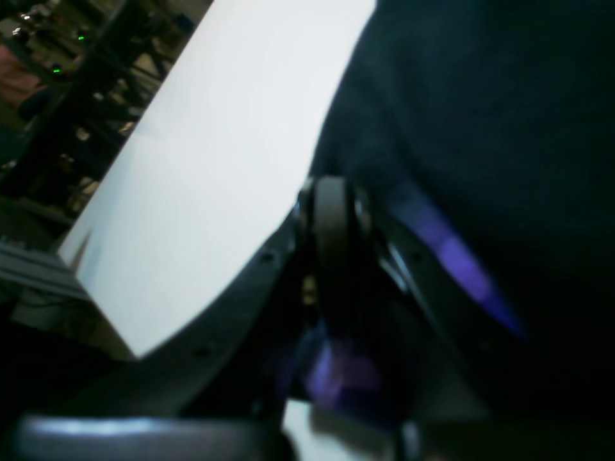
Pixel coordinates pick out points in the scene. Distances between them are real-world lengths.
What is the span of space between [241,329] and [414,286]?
0.034 m

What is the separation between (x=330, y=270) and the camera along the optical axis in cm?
9.3

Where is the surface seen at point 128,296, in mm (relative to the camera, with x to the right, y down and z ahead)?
(-124, 46, 261)

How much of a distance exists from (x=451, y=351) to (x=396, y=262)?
1.03 inches

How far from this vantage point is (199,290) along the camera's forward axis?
0.667 ft

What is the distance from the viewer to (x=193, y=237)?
23.5 cm

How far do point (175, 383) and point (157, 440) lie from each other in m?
0.012

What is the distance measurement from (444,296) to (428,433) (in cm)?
3.3

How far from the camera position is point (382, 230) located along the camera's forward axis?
87mm

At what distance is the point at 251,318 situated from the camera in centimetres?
6.6

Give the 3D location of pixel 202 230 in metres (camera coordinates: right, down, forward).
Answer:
(-0.065, 0.000, 0.230)

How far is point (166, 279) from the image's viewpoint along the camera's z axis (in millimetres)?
234

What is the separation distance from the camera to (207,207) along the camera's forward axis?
23.9 cm

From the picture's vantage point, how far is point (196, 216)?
0.797ft

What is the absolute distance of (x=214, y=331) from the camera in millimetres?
63

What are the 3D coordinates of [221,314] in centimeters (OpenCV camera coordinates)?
(-1.6, 1.6, 6.7)
